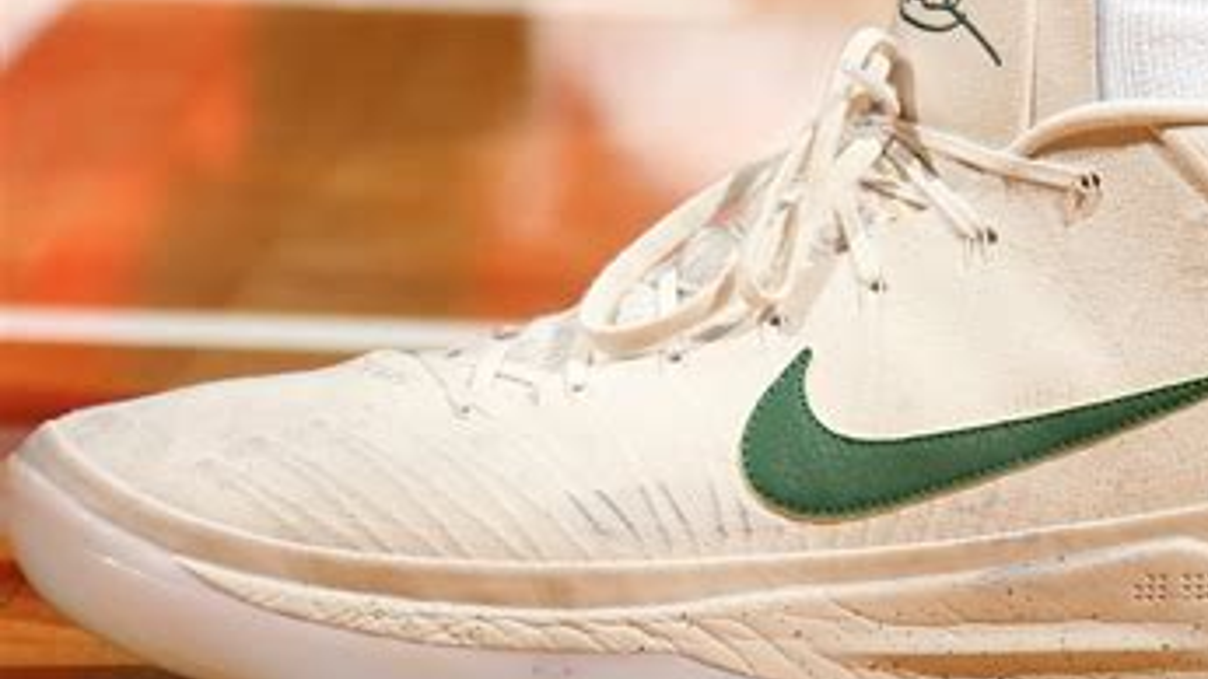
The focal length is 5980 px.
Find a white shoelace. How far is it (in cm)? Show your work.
Location: (772, 232)
Endpoints: (463, 393), (1073, 169)
Size in the image = sqrt((1073 - 463)^2 + (393 - 169)^2) = 650 px
Actual size: about 13.1 cm
Distance from the camera = focal length * actual size / size in the image = 5980 * 13.1 / 650 = 120.5 cm
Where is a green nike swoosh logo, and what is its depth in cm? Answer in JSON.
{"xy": [933, 456], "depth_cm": 119.0}
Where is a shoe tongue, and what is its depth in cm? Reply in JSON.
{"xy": [996, 8], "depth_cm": 119.3}
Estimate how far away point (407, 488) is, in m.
1.193
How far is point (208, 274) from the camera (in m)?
1.587
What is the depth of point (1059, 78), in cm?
118.8
